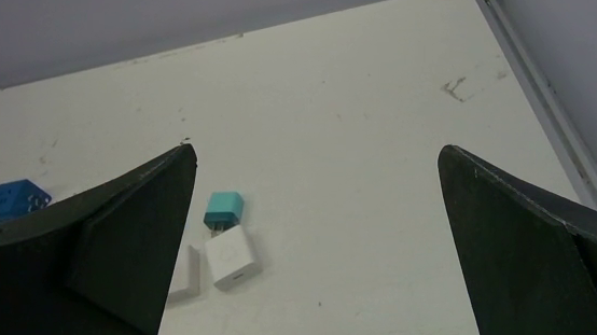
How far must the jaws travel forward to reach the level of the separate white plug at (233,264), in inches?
3.5
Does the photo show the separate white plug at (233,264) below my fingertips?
yes
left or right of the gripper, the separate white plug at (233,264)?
left
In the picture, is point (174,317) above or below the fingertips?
below
